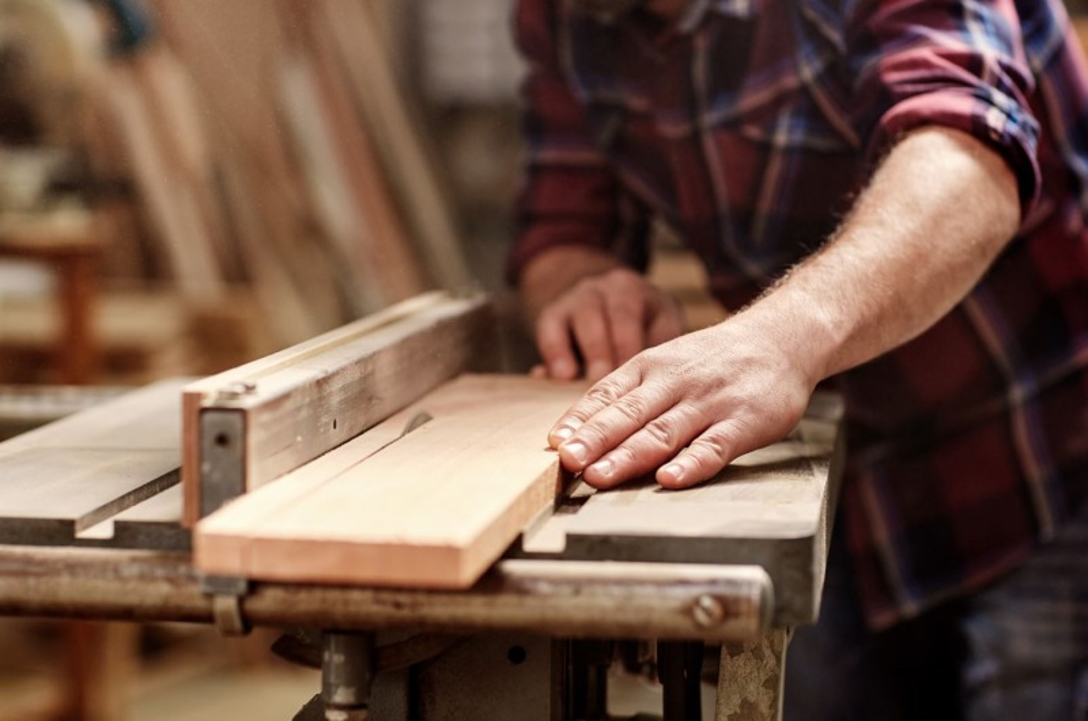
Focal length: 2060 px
Say whether the shirt cuff at pixel (975, 123) is located less than 300 cm from the camera that shot this. Return a boolean. true
Depth estimate for the spot at pixel (794, 125), please. Measure in centimetres. Tell me briefly. Approximately 181 cm.
Is it the case that the spot at pixel (740, 0) is closer to the camera than the spot at pixel (79, 577)? Return a boolean. false
How far into the scene is the spot at pixel (737, 49), counting from the camera, in centimetres? Tell me briefly. Approximately 183 cm.
